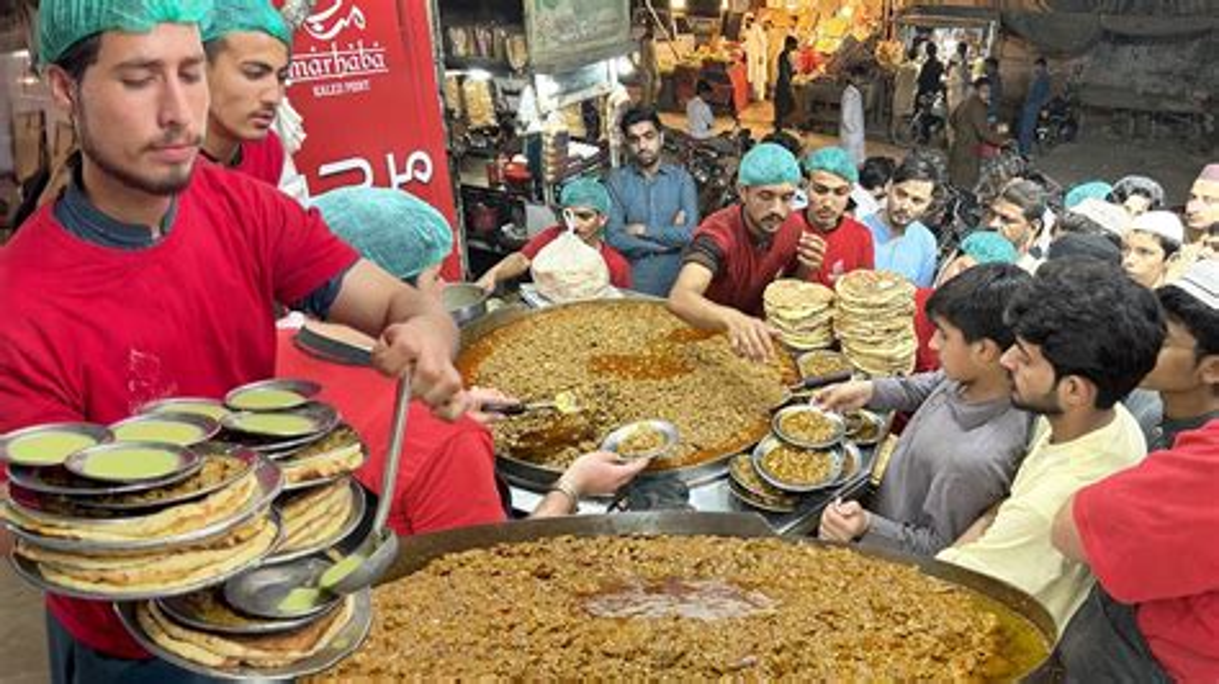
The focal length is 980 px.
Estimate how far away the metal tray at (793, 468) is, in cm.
352.3
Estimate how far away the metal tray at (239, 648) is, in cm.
151.7
